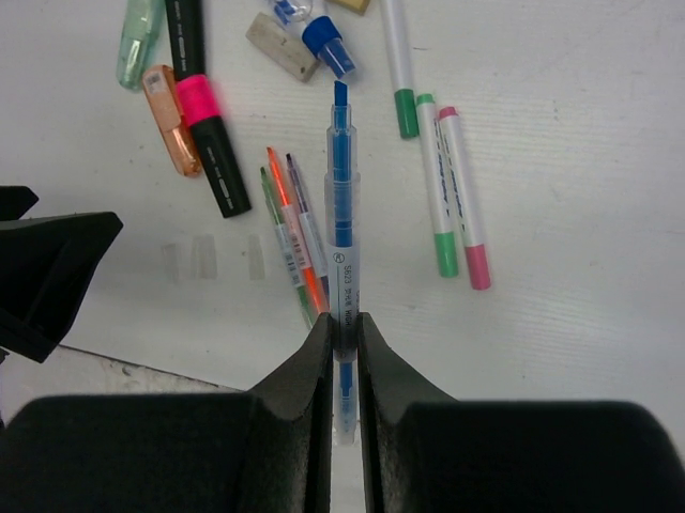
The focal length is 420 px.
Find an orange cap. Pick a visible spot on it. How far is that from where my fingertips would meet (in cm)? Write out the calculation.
Where the fingertips would meet: at (347, 313), depth ≈ 14.9 cm
Orange cap: at (157, 79), depth ≈ 31.3 cm
Forward = object depth - fingertip depth = 31.3 - 14.9 = 16.4 cm
Right of the fingertips ≈ -14.3 cm
Down from the fingertips ≈ -15.6 cm
Distance = √(forward² + right² + down²) = √(16.4² + (-14.3)² + (-15.6)²) = 26.8 cm
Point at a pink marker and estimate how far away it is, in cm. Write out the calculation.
Position in the image: (451, 125)
Edge pixels: (446, 107), (483, 288)
Span in the image = √((483 - 446)² + (288 - 107)²) = 185 px
Actual span ≈ 12.1 cm
Distance from the camera = focal length · actual span / span in the image = 420 · 12.1 / 185 = 27.5 cm
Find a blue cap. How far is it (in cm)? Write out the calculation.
Position in the image: (322, 37)
Edge pixels: (311, 23), (346, 74)
Span in the image = √((346 - 311)² + (74 - 23)²) = 62 px
Actual span ≈ 3.9 cm
Distance from the camera = focal length · actual span / span in the image = 420 · 3.9 / 62 = 26.4 cm
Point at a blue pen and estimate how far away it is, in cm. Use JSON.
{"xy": [344, 176], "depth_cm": 11.4}
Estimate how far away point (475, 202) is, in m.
0.28
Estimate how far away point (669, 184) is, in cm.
25.3
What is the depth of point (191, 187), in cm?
33.2
